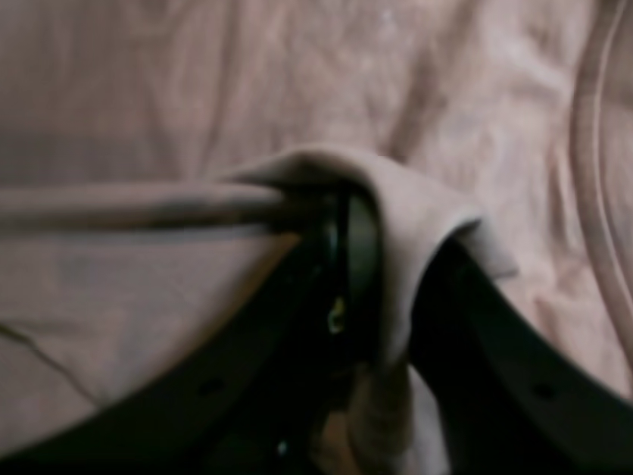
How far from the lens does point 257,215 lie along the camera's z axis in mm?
132

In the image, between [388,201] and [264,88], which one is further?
[264,88]

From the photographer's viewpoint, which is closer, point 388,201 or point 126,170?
point 388,201

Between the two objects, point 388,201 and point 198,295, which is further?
point 198,295

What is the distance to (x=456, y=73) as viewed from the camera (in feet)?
0.453

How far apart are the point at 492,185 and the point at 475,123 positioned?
0.023m

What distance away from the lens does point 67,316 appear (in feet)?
0.458

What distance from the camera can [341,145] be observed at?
0.145m

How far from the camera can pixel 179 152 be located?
156 mm

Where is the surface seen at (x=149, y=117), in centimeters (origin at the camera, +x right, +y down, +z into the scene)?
(-5.9, -4.3, 16.0)

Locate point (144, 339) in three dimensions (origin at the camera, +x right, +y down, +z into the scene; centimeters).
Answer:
(-5.1, 3.1, 13.5)

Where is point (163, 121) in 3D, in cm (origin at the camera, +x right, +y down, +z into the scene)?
(-5.4, -4.2, 15.9)

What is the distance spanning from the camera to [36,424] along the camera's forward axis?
137mm

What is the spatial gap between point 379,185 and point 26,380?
124mm

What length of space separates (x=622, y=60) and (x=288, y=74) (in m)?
0.119

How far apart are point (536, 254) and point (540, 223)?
12 mm

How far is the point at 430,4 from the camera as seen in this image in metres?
0.145

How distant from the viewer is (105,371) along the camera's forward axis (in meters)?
0.133

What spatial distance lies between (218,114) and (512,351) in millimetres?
130

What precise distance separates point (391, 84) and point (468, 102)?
2.8 cm

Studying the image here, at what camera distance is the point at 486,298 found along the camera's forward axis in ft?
0.242
